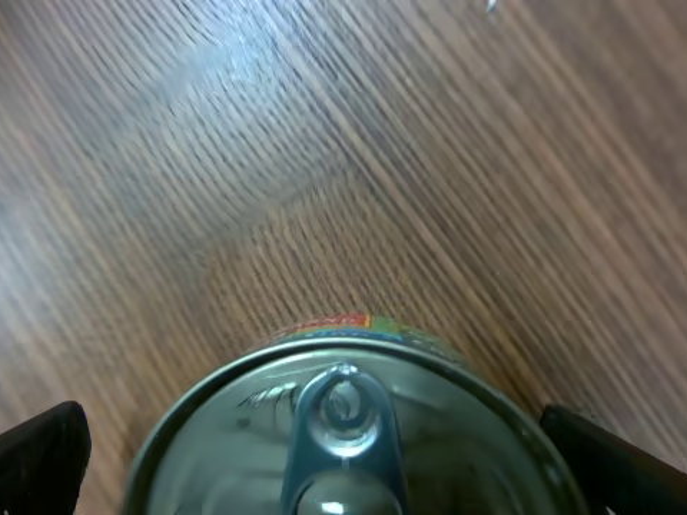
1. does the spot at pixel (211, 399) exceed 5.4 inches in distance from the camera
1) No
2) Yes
1) No
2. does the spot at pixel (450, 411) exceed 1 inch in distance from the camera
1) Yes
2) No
1) Yes
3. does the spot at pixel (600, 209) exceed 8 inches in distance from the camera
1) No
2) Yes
1) No
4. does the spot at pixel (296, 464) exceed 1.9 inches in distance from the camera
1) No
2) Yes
2) Yes
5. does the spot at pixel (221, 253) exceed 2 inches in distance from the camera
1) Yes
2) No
1) Yes
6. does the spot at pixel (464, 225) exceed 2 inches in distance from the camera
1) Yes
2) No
1) Yes
